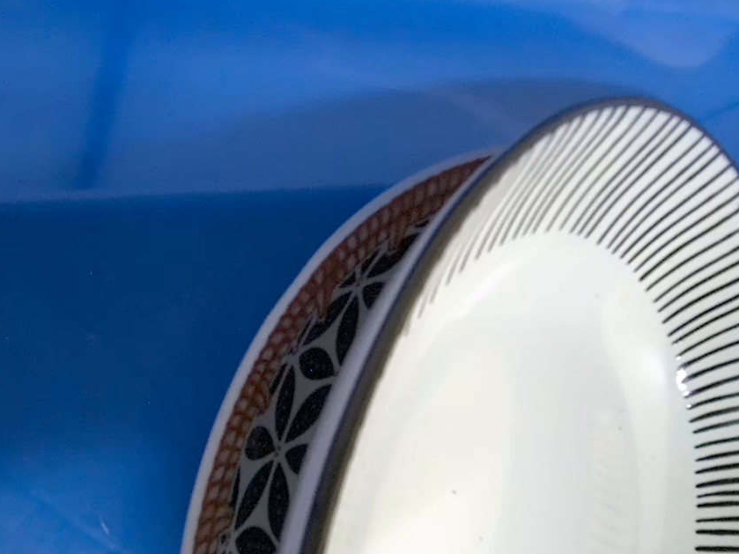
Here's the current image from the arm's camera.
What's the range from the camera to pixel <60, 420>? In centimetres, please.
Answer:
13.0 centimetres
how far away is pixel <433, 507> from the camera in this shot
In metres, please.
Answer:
0.132 metres
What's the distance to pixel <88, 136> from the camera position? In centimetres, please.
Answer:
10.1 centimetres
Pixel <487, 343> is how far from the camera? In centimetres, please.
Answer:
14.1 centimetres
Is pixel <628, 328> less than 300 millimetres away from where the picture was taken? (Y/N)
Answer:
Y
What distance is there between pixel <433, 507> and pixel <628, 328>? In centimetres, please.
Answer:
8.0 centimetres
